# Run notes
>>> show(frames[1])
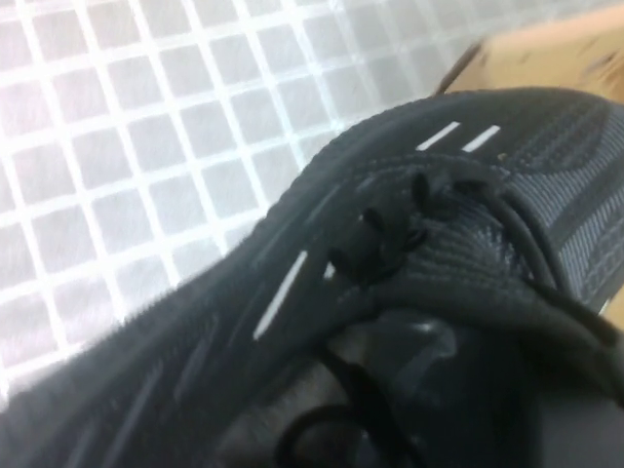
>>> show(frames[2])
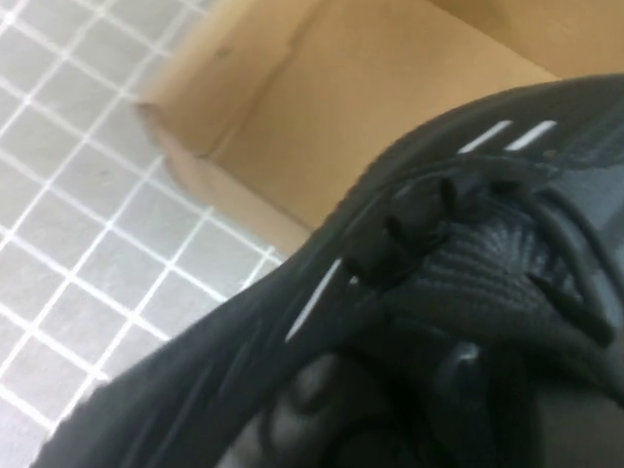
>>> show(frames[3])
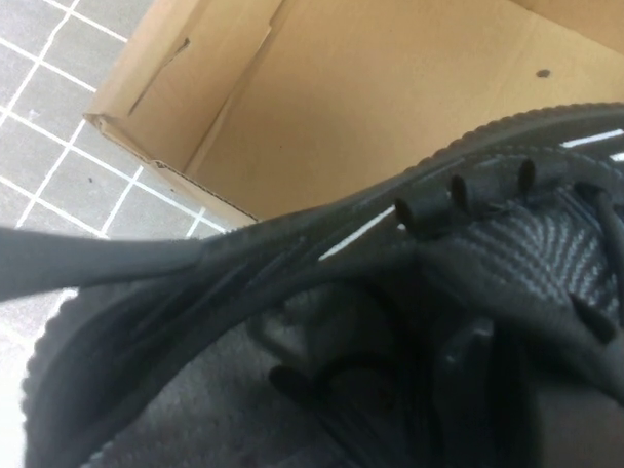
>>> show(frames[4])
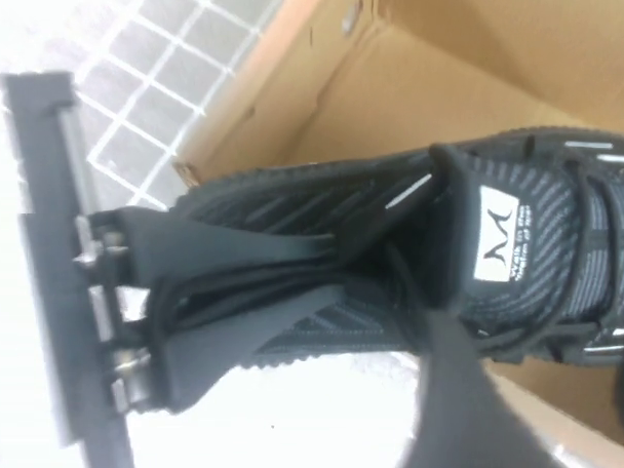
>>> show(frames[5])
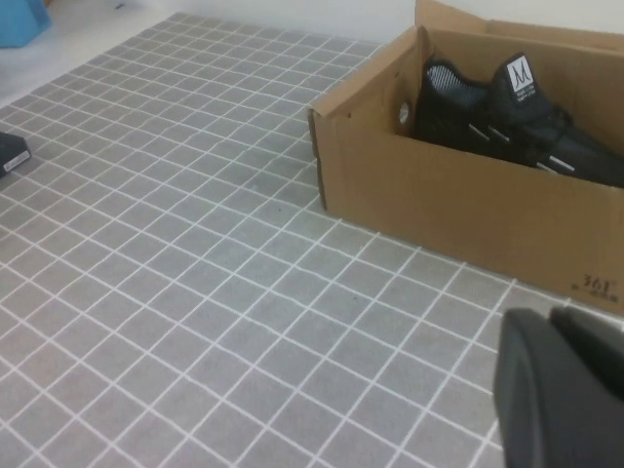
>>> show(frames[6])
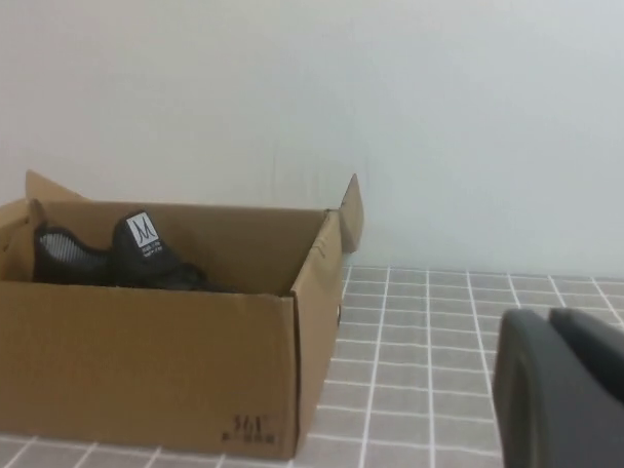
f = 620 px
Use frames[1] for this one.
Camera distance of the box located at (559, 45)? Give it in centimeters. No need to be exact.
Approximately 42cm.

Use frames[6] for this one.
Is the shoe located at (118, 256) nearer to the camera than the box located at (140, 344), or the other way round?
Pretty sure it's the box.

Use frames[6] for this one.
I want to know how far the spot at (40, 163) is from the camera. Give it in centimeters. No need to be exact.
About 84cm.

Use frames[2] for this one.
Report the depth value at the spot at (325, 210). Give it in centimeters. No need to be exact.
About 39cm from the camera.

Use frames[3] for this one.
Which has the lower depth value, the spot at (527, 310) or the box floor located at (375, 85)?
The spot at (527, 310) sits closer.

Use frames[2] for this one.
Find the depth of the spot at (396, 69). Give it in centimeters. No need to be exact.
42cm.

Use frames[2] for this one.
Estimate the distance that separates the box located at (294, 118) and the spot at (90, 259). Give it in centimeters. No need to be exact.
Best guess: 16cm.

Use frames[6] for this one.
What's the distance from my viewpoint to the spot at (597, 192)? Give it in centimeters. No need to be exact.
About 73cm.

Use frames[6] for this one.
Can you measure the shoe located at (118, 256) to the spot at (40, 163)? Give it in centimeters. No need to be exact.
I get 36cm.

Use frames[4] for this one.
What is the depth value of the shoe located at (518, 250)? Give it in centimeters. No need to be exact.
Looks like 18cm.

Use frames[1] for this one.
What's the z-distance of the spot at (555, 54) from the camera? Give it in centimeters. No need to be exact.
It's roughly 43cm from the lens.

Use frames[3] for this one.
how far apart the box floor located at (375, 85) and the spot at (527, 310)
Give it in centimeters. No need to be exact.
roughly 28cm

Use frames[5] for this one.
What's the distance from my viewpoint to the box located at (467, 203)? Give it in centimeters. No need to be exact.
About 55cm from the camera.

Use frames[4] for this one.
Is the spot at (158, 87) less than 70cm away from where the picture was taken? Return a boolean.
true

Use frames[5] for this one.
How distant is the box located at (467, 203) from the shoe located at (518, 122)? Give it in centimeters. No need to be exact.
Straight line: 13cm.

